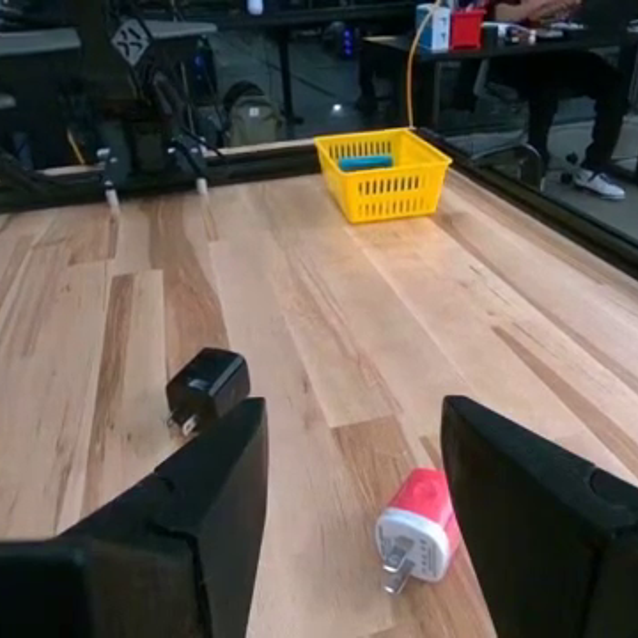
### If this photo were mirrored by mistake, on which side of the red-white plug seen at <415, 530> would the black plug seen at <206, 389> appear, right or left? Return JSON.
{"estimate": "right"}

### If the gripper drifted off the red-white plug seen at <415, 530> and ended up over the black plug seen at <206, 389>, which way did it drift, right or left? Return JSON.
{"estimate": "left"}

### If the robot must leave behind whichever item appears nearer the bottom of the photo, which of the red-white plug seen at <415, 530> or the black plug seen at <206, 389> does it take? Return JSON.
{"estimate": "the black plug"}

